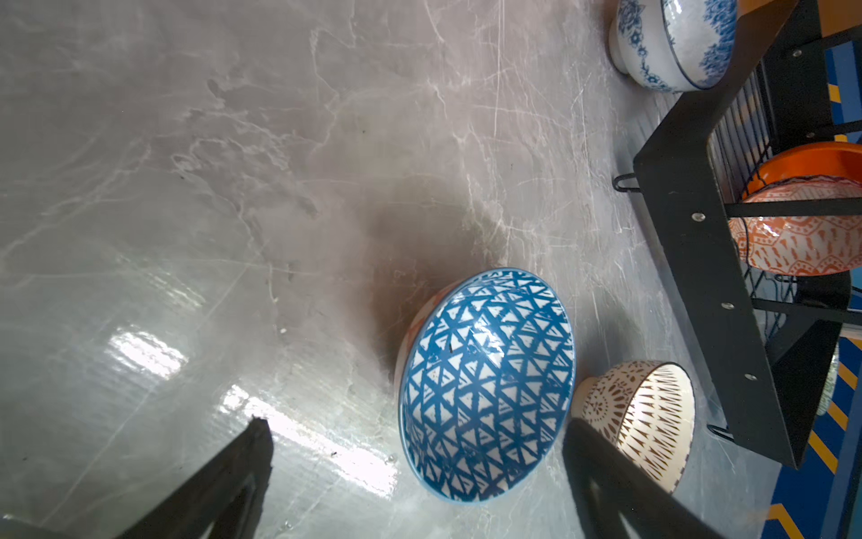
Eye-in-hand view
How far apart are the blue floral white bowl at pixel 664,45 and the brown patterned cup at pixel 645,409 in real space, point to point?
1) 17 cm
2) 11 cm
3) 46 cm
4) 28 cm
4)
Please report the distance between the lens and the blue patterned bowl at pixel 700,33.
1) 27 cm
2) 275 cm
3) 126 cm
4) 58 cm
1)
